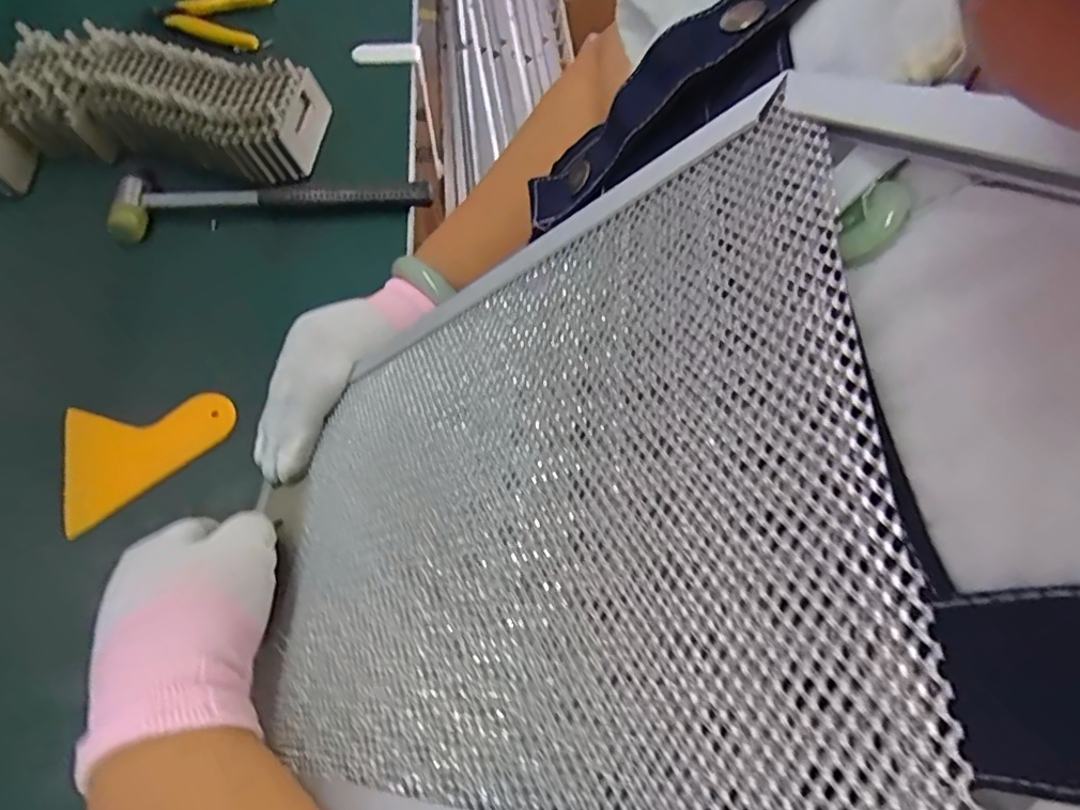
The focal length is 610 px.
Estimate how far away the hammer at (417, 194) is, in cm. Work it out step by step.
Edges: (110, 204), (429, 204)
Actual size across the view ≈ 25.2 cm
Size in pixels = 429 - 110 = 319 px
Depth = focal length * actual size / size in pixels = 610 * 25.2 / 319 = 48.2 cm
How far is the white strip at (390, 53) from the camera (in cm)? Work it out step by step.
Edges: (351, 54), (421, 53)
Actual size across the view ≈ 6.7 cm
Size in pixels = sqrt((421 - 351)^2 + (54 - 53)^2) = 70 px
Depth = focal length * actual size / size in pixels = 610 * 6.7 / 70 = 58.4 cm
